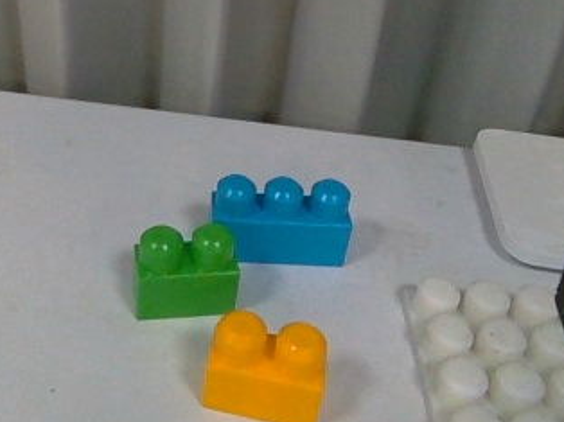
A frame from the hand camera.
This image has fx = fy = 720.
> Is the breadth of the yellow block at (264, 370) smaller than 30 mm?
No.
